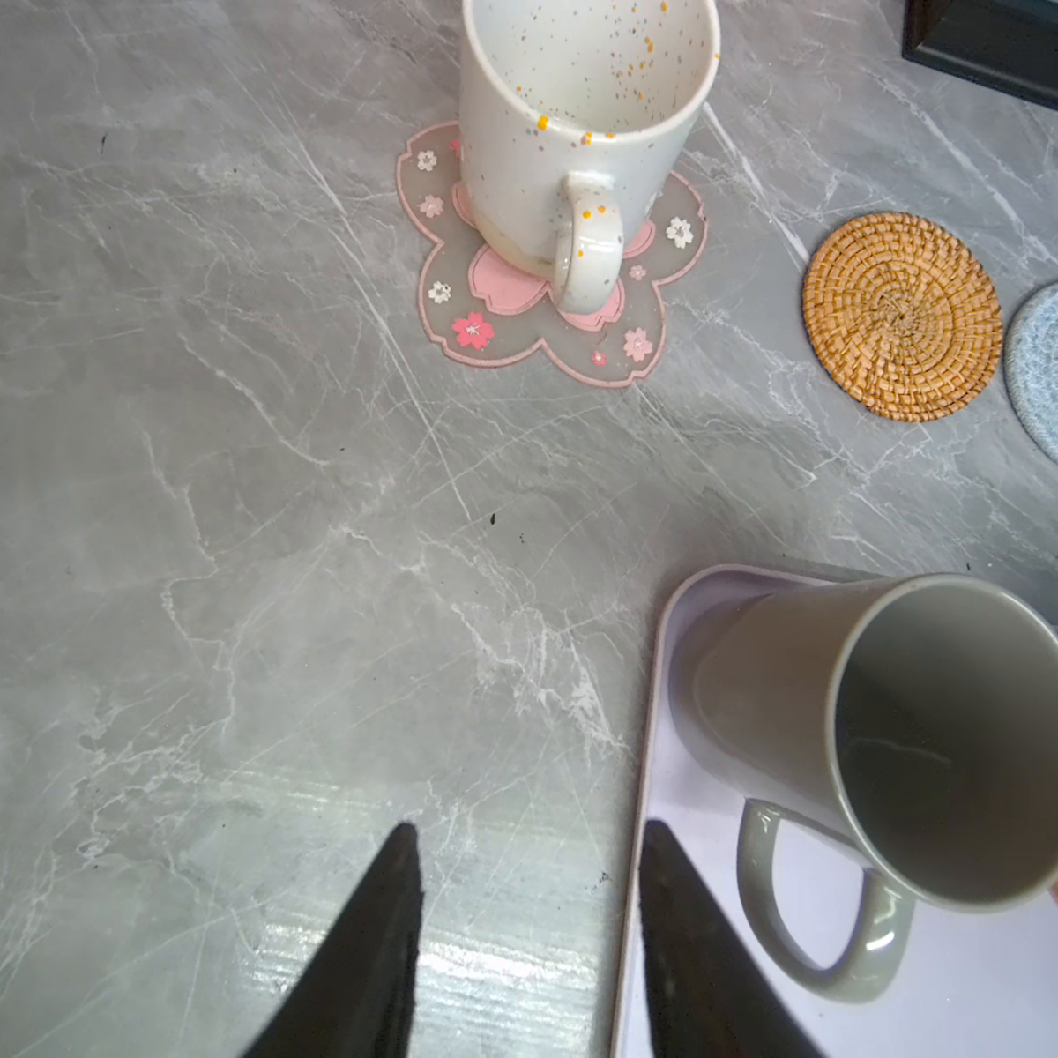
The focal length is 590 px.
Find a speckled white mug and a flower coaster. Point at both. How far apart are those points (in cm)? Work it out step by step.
Speckled white mug: pixel (584, 78), depth ≈ 26.7 cm
Flower coaster: pixel (490, 317), depth ≈ 28.1 cm
Difference in the image plane ≈ 10.6 cm
Depth difference = 28.1 − 26.7 = 1.4 cm
Straight-line distance = √(difference in the image plane² + depth difference²) = √(10.6² + 1.4²) = 10.7 cm
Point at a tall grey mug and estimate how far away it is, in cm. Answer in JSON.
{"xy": [890, 707], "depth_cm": 22.9}
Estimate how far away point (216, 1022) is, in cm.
22.3
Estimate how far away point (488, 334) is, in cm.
27.8
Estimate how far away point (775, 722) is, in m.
0.176
